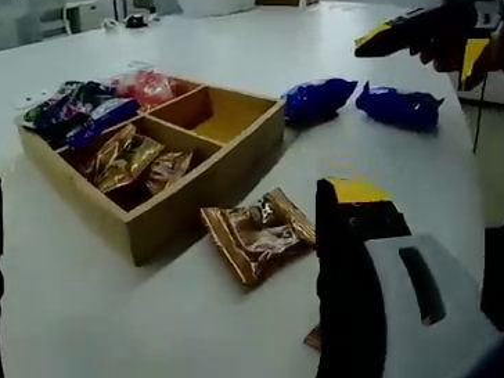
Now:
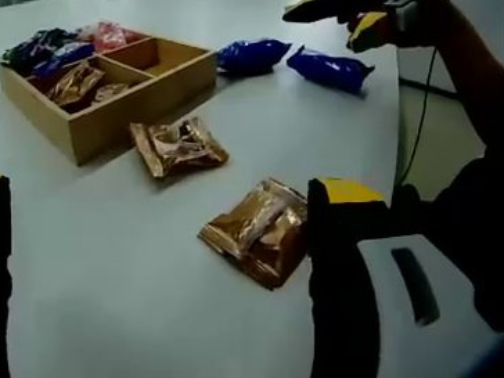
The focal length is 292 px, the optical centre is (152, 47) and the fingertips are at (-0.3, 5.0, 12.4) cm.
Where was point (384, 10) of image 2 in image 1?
[482, 35]
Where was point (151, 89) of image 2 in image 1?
[222, 162]
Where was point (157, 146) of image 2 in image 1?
[239, 238]
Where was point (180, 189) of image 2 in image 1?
[272, 287]
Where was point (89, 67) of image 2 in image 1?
[137, 134]
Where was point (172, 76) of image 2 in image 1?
[243, 142]
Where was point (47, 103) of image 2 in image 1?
[93, 193]
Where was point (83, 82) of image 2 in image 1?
[134, 156]
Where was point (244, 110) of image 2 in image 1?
[320, 168]
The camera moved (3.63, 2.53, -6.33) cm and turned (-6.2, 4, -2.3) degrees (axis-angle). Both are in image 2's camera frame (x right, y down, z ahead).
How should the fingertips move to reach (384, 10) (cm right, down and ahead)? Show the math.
Same point in image 1: (482, 35)
Lens distortion: too large to triangulate
Depth ~ 20.2 cm
Right of the camera ~ 21.1 cm
Down from the camera ~ -3.4 cm
Offset = (right, down, depth) - fingertips = (21.1, -3.4, 20.2) - (-0.3, 5.0, 12.4) = (21.4, -8.4, 7.8) cm
Between the fingers? no
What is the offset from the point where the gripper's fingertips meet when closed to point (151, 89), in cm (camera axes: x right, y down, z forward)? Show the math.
Same point in image 1: (222, 162)
Lens distortion: too large to triangulate
Depth ~ 27.5 cm
Right of the camera = (x - centre x) * depth / focal length = (151 - 152) * 27.5 / 292 = -0.1 cm
Down from the camera = (y - centre y) * depth / focal length = (89 - 47) * 27.5 / 292 = 4.0 cm
Offset = (right, down, depth) - fingertips = (-0.1, 4.0, 27.5) - (-0.3, 5.0, 12.4) = (0.2, -1.0, 15.1) cm
Between the fingers? no
